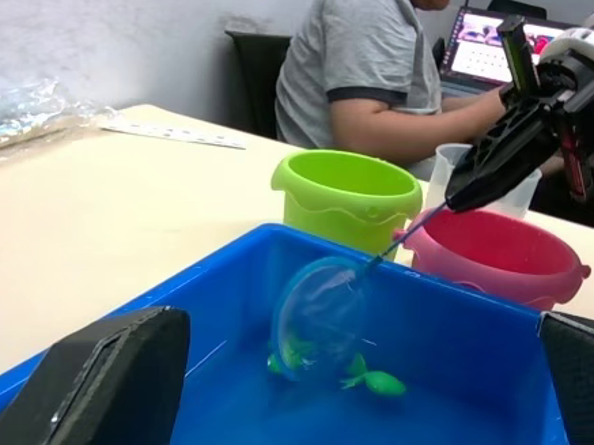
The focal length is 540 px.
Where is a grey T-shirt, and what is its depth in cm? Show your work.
Position in the image: (359, 48)
Opposite edges: (279, 78), (423, 30)
Size in the image = √((423 - 279)² + (78 - 30)²) = 152 px
Physical size ≈ 26.1 cm
Distance from the camera = focal length · physical size / size in the image = 540 · 26.1 / 152 = 92.7 cm
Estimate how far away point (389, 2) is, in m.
0.867
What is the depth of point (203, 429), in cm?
25.5
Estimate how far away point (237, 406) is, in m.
0.272
